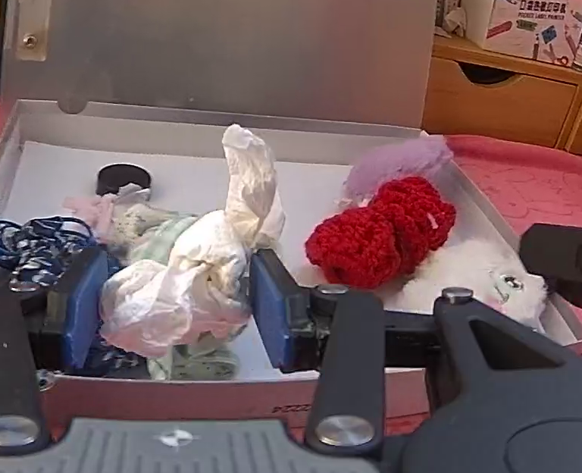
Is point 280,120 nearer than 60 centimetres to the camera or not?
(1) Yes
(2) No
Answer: 1
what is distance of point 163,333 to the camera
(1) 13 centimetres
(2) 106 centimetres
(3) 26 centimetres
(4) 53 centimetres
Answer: 1
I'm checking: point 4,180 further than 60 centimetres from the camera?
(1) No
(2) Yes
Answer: 1
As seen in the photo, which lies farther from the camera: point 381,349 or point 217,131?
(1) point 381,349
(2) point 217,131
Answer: 2
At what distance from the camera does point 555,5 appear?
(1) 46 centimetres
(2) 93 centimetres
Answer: 1
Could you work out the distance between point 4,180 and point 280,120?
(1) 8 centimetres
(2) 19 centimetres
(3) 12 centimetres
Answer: 2
